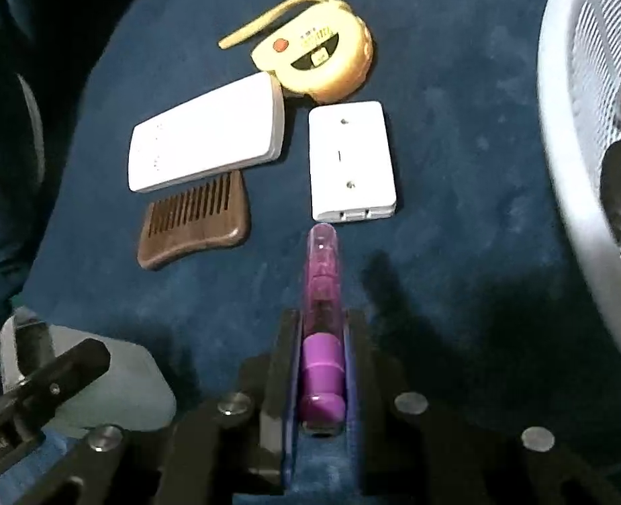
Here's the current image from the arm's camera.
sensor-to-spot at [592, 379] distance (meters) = 0.14
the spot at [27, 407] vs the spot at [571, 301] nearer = spot at [27, 407]
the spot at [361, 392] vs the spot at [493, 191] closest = spot at [361, 392]
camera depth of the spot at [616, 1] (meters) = 0.12
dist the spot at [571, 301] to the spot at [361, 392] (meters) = 0.12
